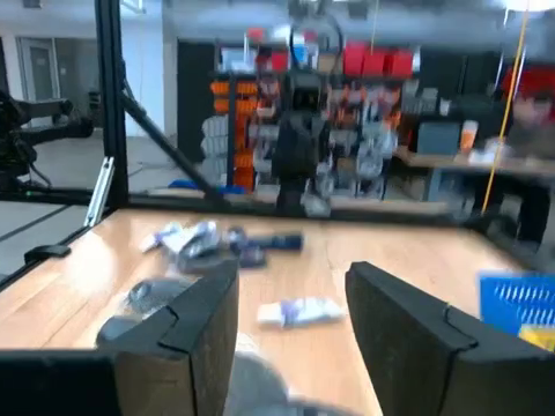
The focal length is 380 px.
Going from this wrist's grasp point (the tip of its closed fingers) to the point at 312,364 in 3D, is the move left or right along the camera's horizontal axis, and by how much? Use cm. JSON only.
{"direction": "right", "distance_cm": 3.0}

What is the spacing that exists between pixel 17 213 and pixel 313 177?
0.609 meters

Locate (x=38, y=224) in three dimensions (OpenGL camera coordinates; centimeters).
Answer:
(-45.7, -3.2, -69.0)

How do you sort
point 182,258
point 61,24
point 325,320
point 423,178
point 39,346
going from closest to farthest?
point 39,346 < point 325,320 < point 182,258 < point 423,178 < point 61,24

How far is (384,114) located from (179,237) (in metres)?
1.890

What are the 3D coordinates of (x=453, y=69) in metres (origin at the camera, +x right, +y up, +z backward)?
(1.197, 0.941, -2.631)

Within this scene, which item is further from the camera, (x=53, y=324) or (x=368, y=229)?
(x=368, y=229)

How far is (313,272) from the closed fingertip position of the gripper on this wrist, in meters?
0.452

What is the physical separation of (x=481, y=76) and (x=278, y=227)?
8.398ft

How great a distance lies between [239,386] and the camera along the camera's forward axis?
32.6cm

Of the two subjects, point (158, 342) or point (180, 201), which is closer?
point (158, 342)

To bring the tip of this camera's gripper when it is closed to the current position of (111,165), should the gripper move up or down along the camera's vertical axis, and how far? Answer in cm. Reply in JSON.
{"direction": "up", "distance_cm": 10.0}

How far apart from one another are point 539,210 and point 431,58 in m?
1.199

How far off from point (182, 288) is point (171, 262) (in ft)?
0.294

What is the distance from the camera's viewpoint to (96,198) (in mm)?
670

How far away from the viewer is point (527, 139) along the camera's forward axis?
237.8 cm

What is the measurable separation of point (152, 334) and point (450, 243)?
73.0 centimetres

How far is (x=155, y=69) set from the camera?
3.427m

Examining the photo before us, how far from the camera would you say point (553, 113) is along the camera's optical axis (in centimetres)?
255.1

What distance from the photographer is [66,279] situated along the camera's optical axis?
470 millimetres

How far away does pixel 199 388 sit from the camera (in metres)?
0.063

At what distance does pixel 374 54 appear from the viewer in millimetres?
2111

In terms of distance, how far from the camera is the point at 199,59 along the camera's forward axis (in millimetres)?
2917

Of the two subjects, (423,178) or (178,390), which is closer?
(178,390)

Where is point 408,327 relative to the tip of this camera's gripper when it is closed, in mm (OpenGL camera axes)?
(21, -4, 36)

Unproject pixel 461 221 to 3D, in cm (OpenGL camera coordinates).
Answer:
(37.0, -2.7, -77.8)

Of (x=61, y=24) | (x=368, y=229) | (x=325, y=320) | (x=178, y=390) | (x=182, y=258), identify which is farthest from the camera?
(x=61, y=24)
